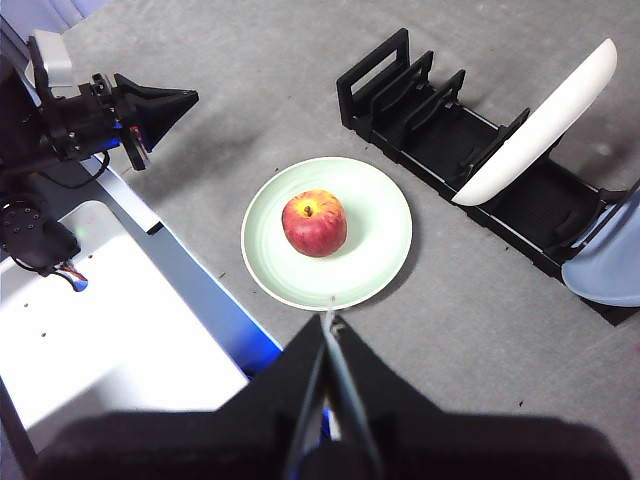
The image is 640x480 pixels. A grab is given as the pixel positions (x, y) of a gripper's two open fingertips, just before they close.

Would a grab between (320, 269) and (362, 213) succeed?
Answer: No

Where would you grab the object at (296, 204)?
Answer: [[277, 238], [353, 214]]

